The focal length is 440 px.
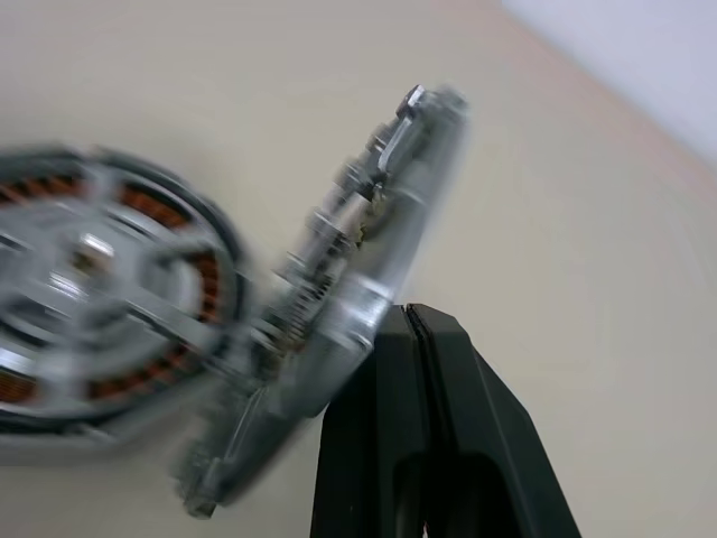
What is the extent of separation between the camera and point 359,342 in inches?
2.52

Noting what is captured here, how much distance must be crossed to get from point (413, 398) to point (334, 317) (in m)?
0.016

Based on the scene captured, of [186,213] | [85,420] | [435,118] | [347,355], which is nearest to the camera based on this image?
[347,355]

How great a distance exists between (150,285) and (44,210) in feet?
0.129

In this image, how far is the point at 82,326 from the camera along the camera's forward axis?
0.389 feet

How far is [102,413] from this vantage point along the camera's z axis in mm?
118

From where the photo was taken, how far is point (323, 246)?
11.3 cm

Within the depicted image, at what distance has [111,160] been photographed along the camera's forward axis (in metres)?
0.152

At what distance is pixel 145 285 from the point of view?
0.130 meters

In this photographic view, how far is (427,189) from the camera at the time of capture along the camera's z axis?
81 millimetres

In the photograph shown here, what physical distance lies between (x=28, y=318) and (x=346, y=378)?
97mm

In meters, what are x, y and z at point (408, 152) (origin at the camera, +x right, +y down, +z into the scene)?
(0.011, -0.024, 0.089)

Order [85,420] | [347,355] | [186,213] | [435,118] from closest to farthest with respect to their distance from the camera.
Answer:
[347,355]
[435,118]
[85,420]
[186,213]

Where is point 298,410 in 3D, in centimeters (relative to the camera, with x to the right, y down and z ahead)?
(-0.8, 2.0, 6.3)

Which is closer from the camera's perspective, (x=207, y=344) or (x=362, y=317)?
(x=362, y=317)

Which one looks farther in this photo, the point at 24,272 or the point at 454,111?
the point at 24,272

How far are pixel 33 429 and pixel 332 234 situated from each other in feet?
0.301

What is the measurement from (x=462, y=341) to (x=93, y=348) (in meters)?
0.101

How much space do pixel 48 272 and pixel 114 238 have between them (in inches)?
0.84

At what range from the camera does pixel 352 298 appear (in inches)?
2.56

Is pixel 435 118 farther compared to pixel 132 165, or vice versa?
pixel 132 165

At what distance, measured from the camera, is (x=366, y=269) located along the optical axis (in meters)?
0.067

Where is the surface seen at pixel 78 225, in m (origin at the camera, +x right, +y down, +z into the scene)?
(-0.084, -0.014, 0.133)
